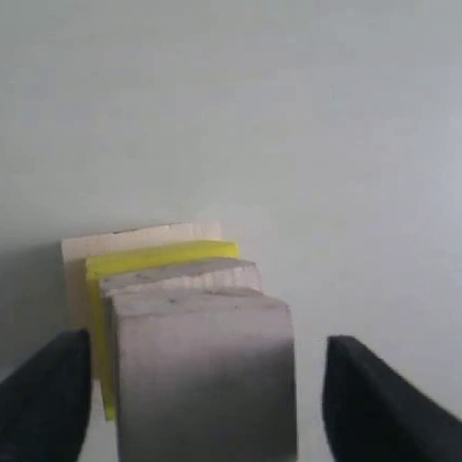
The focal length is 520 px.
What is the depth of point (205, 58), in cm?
34.6
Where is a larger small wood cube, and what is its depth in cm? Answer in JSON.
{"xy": [204, 365], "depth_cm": 11.4}
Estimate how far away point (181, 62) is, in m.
0.343
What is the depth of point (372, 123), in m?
0.369
